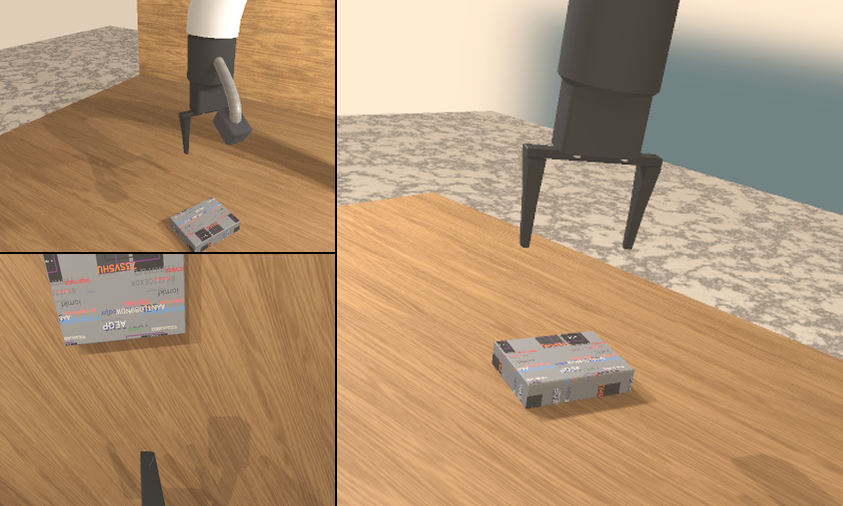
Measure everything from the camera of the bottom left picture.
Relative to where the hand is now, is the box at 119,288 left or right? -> right
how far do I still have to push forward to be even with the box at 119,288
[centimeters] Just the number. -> 11.2
